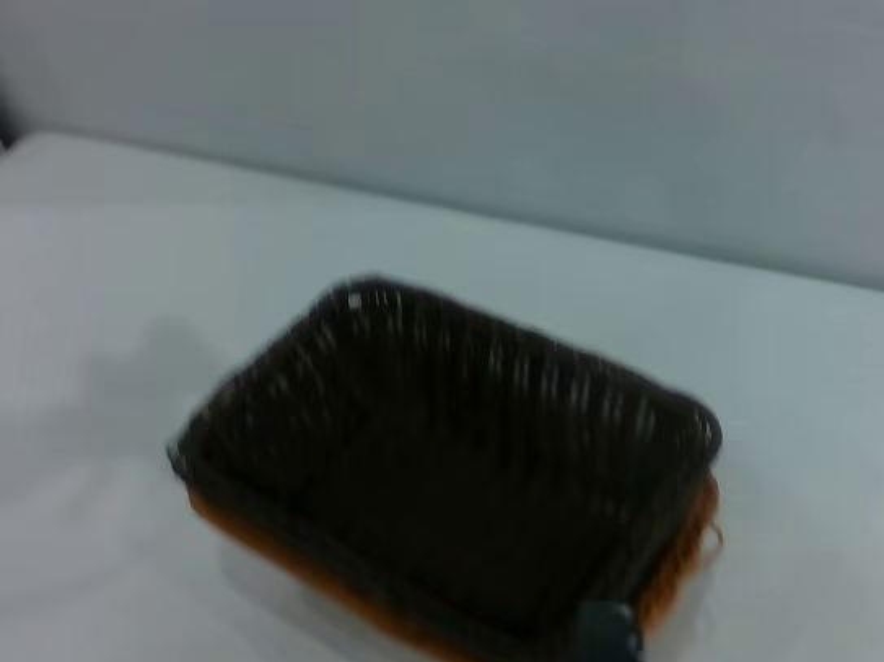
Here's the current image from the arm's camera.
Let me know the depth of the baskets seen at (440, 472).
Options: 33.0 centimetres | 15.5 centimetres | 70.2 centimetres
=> 70.2 centimetres
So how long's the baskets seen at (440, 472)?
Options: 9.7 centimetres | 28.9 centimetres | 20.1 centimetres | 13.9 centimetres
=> 28.9 centimetres
